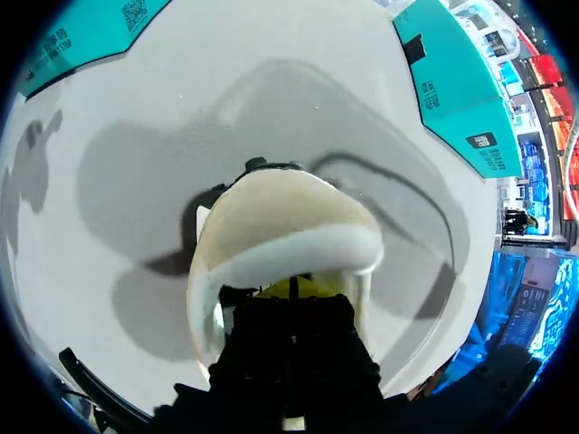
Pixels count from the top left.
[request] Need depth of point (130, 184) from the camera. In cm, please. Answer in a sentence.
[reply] Relative to the camera, point (130, 184) sits at a depth of 11.4 centimeters.
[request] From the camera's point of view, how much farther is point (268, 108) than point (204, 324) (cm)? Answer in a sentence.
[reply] From the camera, point (268, 108) is more distant than point (204, 324) by 8.6 centimeters.
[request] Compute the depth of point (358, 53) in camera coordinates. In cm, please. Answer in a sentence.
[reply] The camera's distance to point (358, 53) comes out to 18.1 centimeters.
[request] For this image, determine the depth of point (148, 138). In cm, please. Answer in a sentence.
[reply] Point (148, 138) sits 11.7 centimeters from the camera.
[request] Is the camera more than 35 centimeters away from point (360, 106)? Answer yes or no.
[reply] no
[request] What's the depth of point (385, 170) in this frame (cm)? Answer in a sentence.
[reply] The image puts point (385, 170) at a depth of 18.7 centimeters.
